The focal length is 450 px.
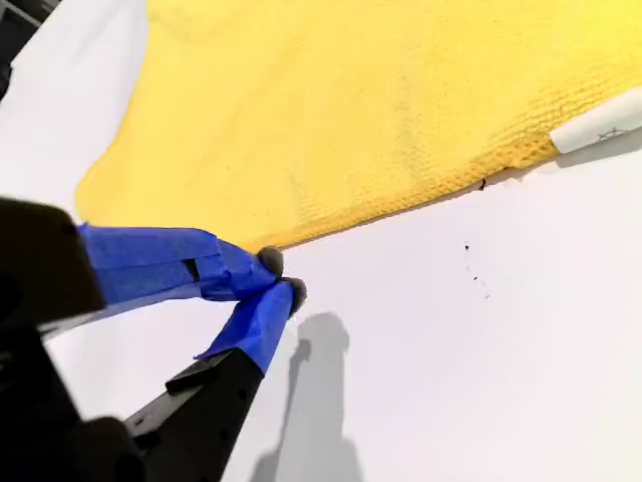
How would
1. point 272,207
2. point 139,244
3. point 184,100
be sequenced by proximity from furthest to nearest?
1. point 184,100
2. point 272,207
3. point 139,244

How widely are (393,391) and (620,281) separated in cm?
7.0

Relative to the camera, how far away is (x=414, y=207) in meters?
0.160

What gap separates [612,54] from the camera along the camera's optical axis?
0.410 ft

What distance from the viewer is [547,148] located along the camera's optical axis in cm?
13.3

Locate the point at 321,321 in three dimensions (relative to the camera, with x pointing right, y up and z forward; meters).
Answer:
(-0.001, -0.030, 0.167)

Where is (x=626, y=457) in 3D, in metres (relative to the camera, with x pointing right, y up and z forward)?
(0.069, -0.049, 0.102)

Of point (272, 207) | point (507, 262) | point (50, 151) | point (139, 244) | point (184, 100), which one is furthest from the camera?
point (50, 151)

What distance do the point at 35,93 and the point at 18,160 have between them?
8.1 cm

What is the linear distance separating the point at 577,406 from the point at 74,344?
25.5 centimetres

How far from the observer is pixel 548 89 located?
0.441 feet

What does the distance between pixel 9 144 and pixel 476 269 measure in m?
0.509

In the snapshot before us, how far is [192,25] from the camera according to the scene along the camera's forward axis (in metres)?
0.296

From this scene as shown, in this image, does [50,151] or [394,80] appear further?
[50,151]

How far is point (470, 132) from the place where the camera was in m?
0.148

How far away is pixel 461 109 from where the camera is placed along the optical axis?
154mm

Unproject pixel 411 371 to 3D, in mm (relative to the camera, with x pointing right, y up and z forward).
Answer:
(27, -40, 141)

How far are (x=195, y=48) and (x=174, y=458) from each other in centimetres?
27.0

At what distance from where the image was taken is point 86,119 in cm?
36.7

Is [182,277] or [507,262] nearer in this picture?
[182,277]

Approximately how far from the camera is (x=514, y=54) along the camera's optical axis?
0.488 ft

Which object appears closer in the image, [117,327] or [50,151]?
[117,327]

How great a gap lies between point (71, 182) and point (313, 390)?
282 millimetres
